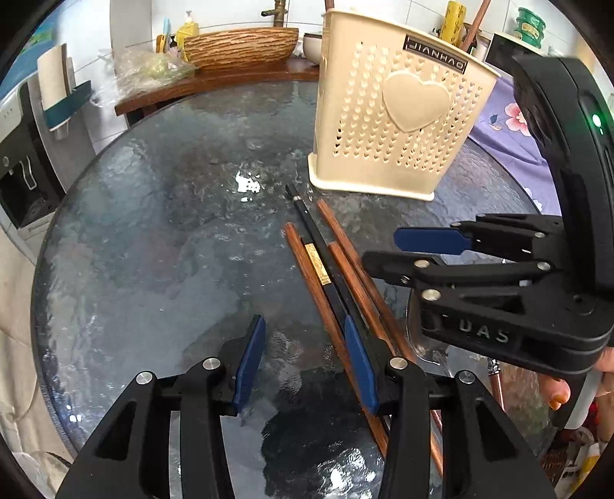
(1) I want to know how far the cream utensil holder at (395, 114) is from the camera.
A) 6.5 cm B) 14.2 cm C) 9.6 cm
Solution: B
(2) please estimate depth for the surface at (461, 340)
A) 11.5 cm B) 6.4 cm
Solution: B
(3) Work out which of the surface at (256, 96) and the surface at (292, 416) is closer to the camera.
A) the surface at (256, 96) B) the surface at (292, 416)
Solution: B
(4) Depth to the surface at (312, 391), please.
A) 11.7 cm B) 16.5 cm
Solution: A
(5) I want to know how far the surface at (437, 257) is from the camera.
A) 10.9 cm B) 5.6 cm C) 21.1 cm
Solution: A
(6) what is distance of the surface at (312, 68) to the camera
A) 57.0 cm B) 27.5 cm C) 82.0 cm D) 39.6 cm
Solution: A
(7) the depth at the surface at (441, 226)?
A) 13.3 cm B) 30.9 cm C) 20.3 cm
Solution: C
(8) I need the actual distance from the surface at (312, 68) to the cream utensil holder at (395, 114), not the on-screen one.
A) 119.4 cm B) 65.9 cm
Solution: B
